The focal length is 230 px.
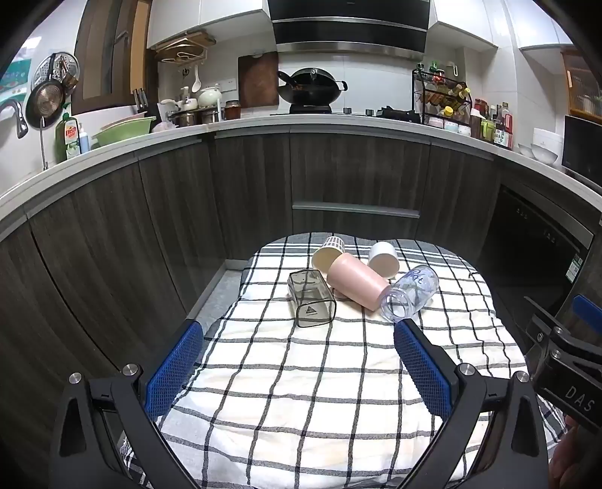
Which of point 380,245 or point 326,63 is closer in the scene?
point 380,245

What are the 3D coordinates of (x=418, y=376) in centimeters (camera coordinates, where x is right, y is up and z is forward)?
(5.0, -5.1, 7.7)

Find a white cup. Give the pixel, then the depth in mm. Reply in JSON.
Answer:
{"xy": [384, 260], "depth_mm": 457}

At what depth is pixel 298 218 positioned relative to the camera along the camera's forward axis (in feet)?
3.496

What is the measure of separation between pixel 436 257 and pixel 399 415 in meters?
0.442

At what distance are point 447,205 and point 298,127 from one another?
0.750 m

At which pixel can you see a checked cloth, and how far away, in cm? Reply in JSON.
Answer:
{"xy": [301, 376], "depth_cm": 29.8}

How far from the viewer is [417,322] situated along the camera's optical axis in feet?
1.223

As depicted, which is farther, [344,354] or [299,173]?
[299,173]

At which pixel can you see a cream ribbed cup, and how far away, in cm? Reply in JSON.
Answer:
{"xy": [327, 252], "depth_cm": 46.7}

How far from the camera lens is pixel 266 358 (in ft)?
1.063

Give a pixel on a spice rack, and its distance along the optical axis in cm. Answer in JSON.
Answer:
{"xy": [442, 98], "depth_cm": 91.5}

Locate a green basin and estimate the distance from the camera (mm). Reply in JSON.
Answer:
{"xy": [124, 130], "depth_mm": 671}

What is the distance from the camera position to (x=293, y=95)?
3.029 ft

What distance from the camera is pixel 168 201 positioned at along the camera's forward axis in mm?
727

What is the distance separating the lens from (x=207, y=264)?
41.97 inches

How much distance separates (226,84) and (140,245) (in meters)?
1.251

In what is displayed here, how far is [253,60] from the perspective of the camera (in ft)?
3.544

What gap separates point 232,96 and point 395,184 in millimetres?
1185

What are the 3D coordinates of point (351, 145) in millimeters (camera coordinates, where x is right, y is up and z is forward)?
(217, 443, 845)

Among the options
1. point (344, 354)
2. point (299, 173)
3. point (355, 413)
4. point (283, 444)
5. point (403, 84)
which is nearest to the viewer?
point (283, 444)

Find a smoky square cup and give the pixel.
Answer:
(310,299)

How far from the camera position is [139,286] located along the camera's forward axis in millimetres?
603
